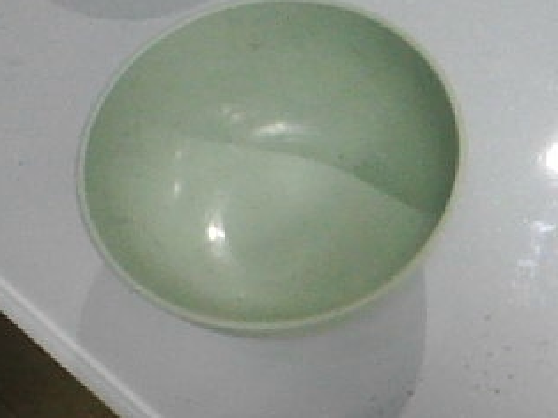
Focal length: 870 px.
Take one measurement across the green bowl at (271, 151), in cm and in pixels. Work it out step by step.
Physical size ≈ 12.7 cm
Edge pixels: (82, 165), (456, 165)
Size in the image = 456 - 82 = 374 px
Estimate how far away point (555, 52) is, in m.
0.379
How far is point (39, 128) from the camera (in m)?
0.380
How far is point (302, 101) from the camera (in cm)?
34.6
